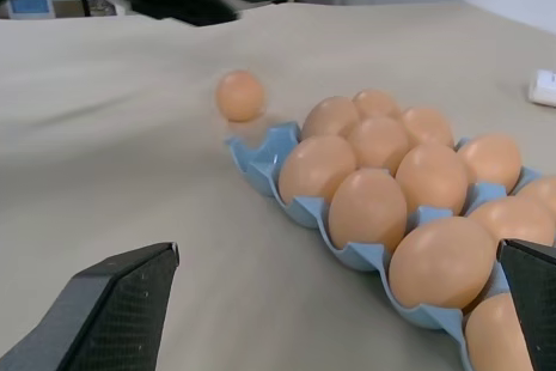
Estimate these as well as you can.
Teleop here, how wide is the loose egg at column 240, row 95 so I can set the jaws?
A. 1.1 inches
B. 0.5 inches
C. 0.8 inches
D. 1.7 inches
D

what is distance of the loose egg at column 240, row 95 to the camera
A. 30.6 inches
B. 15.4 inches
B

